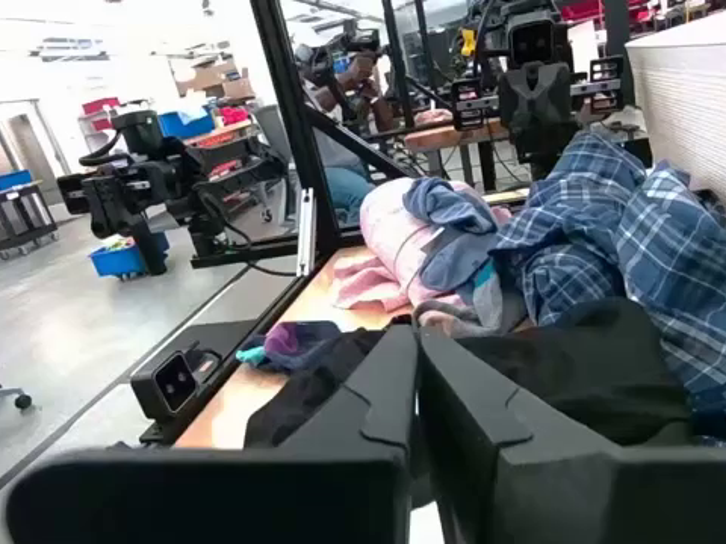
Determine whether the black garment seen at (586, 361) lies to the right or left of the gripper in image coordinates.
Right
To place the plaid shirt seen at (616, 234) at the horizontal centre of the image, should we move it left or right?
Left
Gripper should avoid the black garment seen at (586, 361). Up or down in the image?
Up
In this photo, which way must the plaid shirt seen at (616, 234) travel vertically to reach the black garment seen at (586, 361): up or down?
Down
